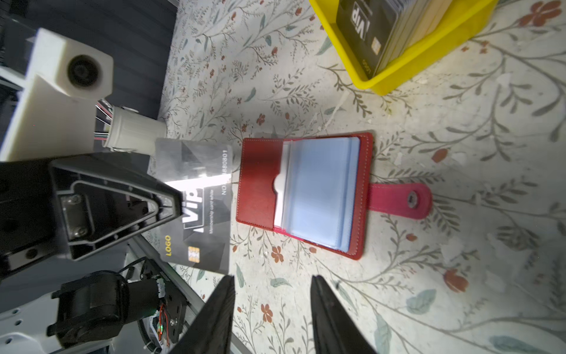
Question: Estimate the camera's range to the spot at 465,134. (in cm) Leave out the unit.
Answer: 13.7

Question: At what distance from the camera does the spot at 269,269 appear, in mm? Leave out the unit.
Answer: 233

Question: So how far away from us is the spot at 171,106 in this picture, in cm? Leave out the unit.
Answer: 52.0

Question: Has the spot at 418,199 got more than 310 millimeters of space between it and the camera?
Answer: no

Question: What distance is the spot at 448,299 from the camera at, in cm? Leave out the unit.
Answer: 13.1

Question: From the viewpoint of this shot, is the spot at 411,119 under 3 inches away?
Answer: no

